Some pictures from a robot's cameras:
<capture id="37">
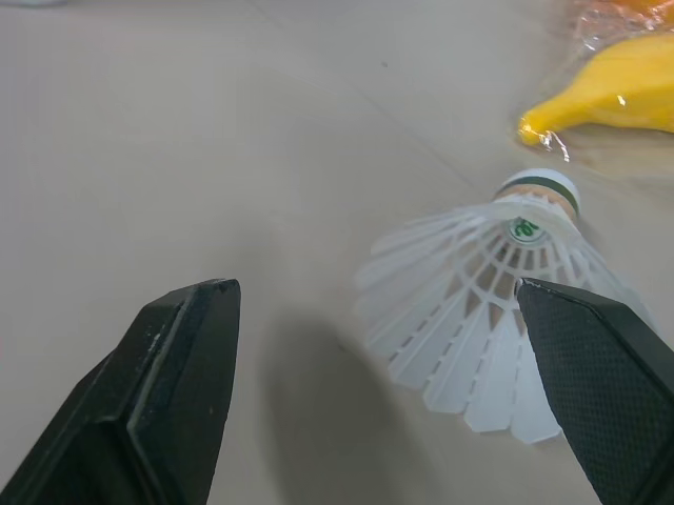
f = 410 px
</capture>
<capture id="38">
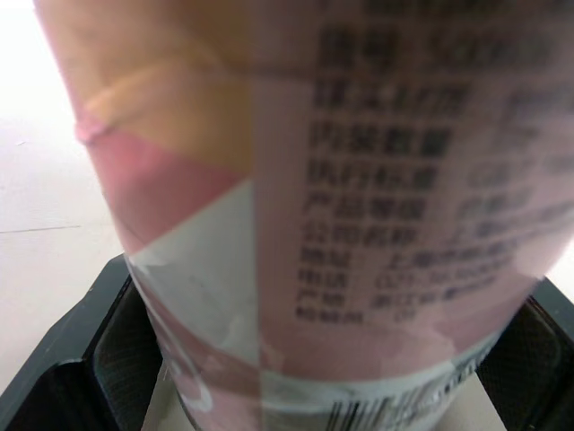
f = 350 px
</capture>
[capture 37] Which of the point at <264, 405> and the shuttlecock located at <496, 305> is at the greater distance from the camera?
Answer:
shuttlecock located at <496, 305>
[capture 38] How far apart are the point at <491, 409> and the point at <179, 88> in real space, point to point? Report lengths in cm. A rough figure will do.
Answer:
10
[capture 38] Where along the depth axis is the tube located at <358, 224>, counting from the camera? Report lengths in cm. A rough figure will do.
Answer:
4
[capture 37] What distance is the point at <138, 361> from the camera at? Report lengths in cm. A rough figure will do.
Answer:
6
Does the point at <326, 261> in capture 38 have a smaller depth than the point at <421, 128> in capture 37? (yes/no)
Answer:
yes
